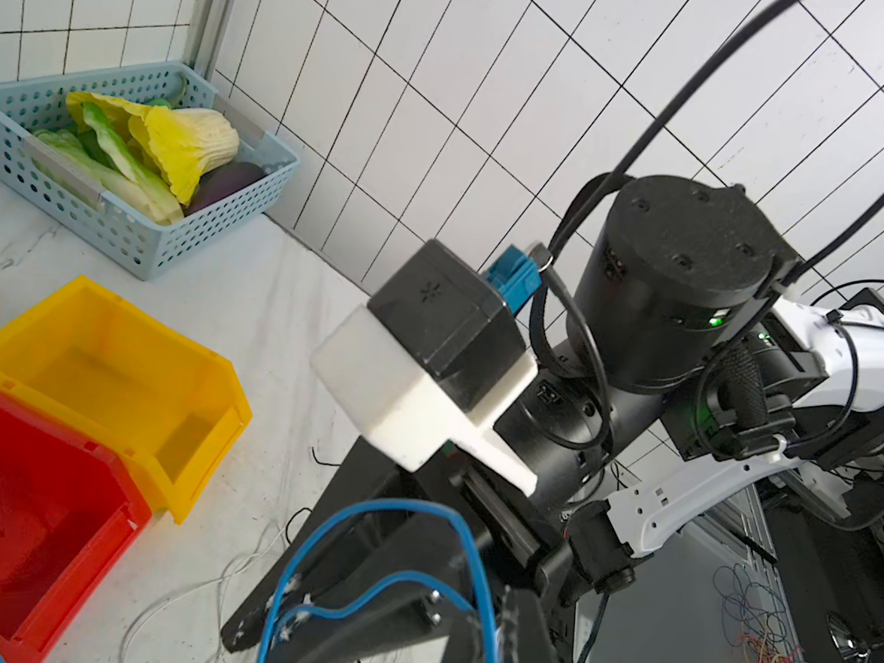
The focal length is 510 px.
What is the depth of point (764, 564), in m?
1.02
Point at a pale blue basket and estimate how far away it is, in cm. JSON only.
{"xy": [17, 108], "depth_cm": 51.9}
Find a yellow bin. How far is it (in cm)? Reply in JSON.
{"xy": [83, 359], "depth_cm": 46.5}
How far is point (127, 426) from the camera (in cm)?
45.6
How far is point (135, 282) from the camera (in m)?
0.55
